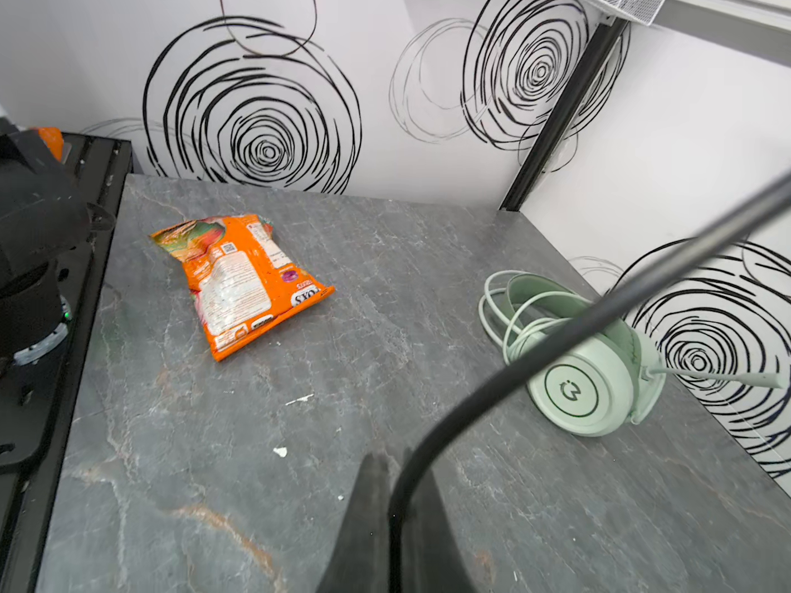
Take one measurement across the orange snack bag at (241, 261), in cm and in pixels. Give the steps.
Physical size: about 12.5 cm
Edges: (217, 216), (275, 325)
Size in the image = sqrt((275 - 217)^2 + (325 - 216)^2) = 123 px
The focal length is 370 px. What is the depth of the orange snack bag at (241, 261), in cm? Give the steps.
Distance from the camera = focal length * physical size / size in the image = 370 * 12.5 / 123 = 37.6 cm
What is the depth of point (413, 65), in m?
0.597
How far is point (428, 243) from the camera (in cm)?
59.2
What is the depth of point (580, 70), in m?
0.712
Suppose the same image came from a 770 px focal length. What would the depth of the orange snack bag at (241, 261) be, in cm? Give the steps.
Distance from the camera = focal length * physical size / size in the image = 770 * 12.5 / 123 = 78.3 cm
